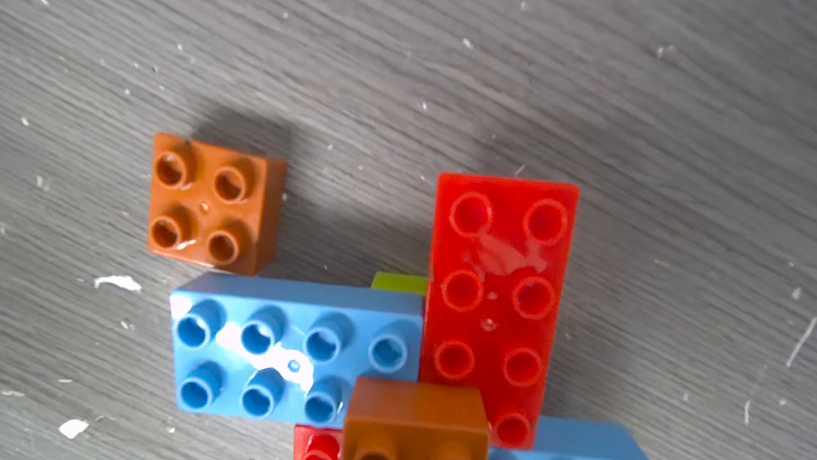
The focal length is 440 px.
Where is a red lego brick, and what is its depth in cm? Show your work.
Location: (504, 221)
Edge pixels: (426, 301), (556, 318)
Size in the image = sqrt((556 - 426)^2 + (318 - 301)^2) = 131 px
Physical size ≈ 3.0 cm
Depth = focal length * physical size / size in the image = 440 * 3.0 / 131 = 10.1 cm
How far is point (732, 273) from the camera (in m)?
0.135
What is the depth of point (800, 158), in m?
0.126
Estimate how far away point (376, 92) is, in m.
0.130
